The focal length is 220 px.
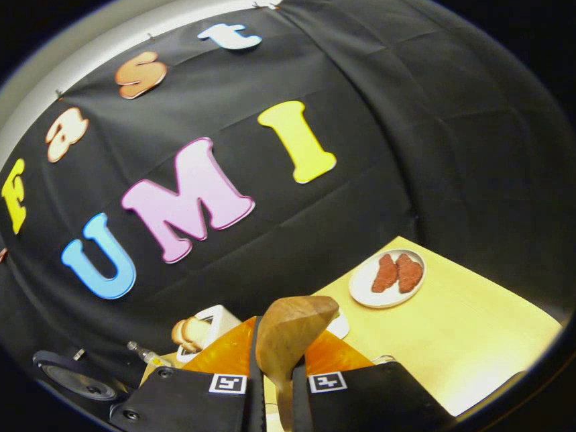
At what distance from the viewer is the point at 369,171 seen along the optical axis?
778mm

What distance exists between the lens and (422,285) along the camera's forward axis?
16.27 inches

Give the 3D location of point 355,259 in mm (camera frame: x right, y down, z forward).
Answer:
(266, 189, 792)

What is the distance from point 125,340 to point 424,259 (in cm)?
114.9

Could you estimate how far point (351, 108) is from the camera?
2.433 feet

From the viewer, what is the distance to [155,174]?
566 millimetres

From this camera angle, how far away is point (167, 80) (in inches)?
21.28

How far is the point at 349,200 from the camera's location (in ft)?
2.494

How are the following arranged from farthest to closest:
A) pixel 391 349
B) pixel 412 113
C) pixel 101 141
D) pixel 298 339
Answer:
pixel 412 113 → pixel 101 141 → pixel 391 349 → pixel 298 339

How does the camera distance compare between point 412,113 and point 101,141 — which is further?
point 412,113

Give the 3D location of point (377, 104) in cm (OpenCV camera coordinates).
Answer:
(37.5, -51.8, 71.7)

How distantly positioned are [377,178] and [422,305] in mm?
582

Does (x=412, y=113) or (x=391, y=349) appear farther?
(x=412, y=113)

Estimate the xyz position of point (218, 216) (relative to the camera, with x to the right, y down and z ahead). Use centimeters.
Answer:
(-21.2, 0.1, 63.6)

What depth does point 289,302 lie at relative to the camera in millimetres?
88

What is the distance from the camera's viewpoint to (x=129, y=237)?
21.81 inches

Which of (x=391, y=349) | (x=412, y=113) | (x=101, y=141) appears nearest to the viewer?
(x=391, y=349)

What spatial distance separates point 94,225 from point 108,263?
164mm

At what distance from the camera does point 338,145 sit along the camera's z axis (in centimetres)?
73.4

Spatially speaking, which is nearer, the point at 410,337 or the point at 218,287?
the point at 410,337

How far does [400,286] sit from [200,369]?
499 millimetres

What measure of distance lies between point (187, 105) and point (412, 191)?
0.964 m

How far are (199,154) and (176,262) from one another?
0.398m
